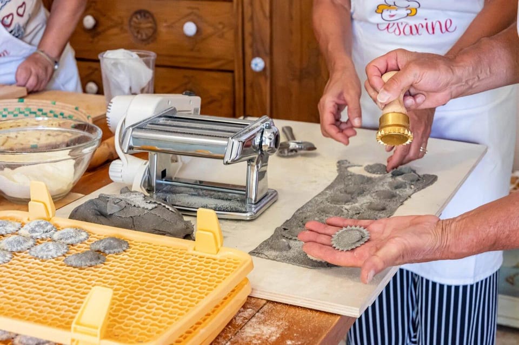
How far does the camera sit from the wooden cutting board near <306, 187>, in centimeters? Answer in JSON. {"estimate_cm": 169.2}
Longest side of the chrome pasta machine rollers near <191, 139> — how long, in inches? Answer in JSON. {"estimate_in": 12.1}
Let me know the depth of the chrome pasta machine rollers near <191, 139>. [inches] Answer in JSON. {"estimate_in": 60.2}
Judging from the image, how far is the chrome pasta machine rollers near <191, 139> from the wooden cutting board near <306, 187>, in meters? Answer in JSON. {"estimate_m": 0.264}
